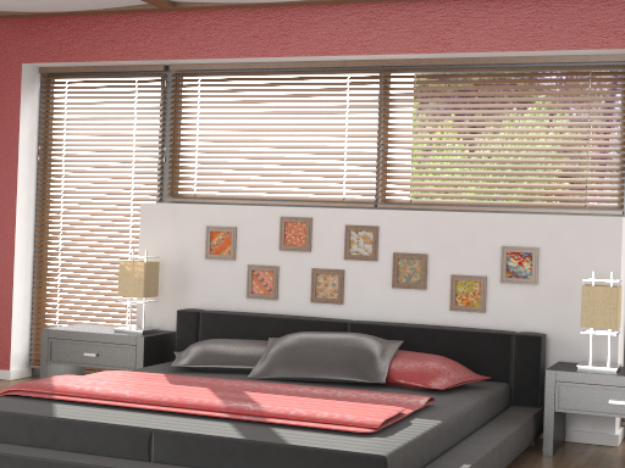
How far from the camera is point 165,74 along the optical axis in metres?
7.02

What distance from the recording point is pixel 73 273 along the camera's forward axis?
7298 millimetres

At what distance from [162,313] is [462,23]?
8.20ft

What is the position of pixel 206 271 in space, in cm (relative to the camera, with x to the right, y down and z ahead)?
(-64, 22, 655)

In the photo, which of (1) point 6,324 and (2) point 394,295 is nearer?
(2) point 394,295

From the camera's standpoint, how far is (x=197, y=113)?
22.6 ft

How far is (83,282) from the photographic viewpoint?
7.20 meters

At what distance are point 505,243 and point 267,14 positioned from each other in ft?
6.61

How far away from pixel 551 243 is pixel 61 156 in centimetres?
335

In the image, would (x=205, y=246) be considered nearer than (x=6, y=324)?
Yes

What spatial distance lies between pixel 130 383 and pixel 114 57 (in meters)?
2.79

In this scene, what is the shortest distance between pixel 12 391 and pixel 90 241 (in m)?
2.55

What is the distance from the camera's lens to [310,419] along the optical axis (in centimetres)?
419

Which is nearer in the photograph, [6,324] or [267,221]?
[267,221]

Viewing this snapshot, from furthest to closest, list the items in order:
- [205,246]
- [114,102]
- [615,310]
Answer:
1. [114,102]
2. [205,246]
3. [615,310]

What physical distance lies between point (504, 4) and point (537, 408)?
222cm

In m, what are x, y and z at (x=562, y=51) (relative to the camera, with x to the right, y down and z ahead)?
(1.37, -1.00, 5.91)

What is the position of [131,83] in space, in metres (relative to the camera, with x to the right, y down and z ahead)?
(-1.20, -1.00, 7.14)

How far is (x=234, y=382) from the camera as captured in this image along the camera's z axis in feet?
16.6

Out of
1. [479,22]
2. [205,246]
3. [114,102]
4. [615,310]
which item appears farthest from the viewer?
[114,102]

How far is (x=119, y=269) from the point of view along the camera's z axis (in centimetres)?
643

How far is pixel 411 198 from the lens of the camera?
643 centimetres

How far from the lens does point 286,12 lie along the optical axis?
6.48 meters
